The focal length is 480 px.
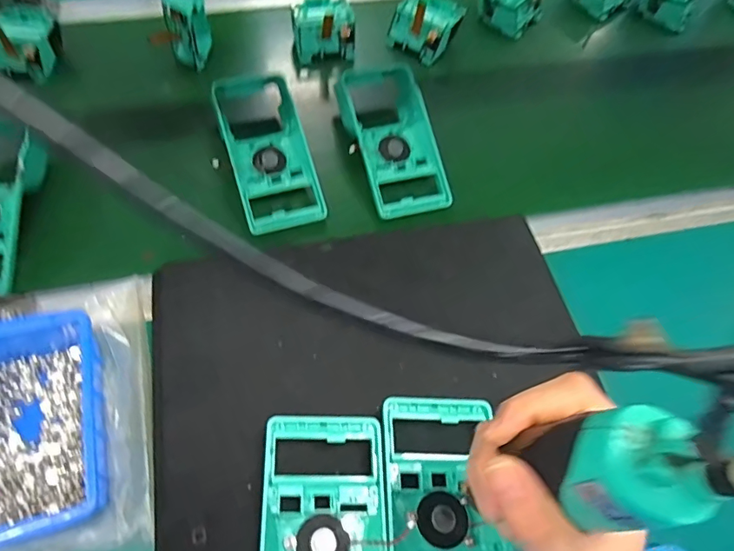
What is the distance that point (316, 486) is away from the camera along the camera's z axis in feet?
1.067

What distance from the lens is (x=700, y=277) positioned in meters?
0.512

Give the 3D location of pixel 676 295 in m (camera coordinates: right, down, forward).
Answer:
(0.302, 0.020, 0.505)

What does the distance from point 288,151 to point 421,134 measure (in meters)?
0.145

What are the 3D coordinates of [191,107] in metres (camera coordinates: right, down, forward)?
(-0.199, -0.190, 0.530)

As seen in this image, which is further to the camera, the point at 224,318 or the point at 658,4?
the point at 658,4

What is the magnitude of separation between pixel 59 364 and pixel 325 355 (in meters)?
0.215

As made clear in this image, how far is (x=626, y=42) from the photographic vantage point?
29.73 inches

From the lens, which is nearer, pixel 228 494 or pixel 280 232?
pixel 228 494

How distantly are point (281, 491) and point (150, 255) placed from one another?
0.835 ft

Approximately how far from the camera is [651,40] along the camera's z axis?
74.3cm

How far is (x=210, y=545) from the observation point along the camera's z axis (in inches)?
12.35

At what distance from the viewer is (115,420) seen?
36.4cm

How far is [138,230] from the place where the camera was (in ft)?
1.487

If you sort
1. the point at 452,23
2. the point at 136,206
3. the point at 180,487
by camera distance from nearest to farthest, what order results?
the point at 180,487 < the point at 136,206 < the point at 452,23

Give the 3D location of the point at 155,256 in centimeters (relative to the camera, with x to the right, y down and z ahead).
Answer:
(-20.2, -1.8, 44.6)

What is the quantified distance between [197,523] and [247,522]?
0.108 feet

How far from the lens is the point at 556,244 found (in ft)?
1.680

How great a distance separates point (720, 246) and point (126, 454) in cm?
59.3

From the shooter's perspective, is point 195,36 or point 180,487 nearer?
point 180,487

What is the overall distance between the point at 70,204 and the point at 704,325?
0.622 meters

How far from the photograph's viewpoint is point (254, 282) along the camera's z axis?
404 millimetres

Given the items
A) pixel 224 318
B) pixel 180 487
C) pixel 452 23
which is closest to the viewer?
pixel 180 487
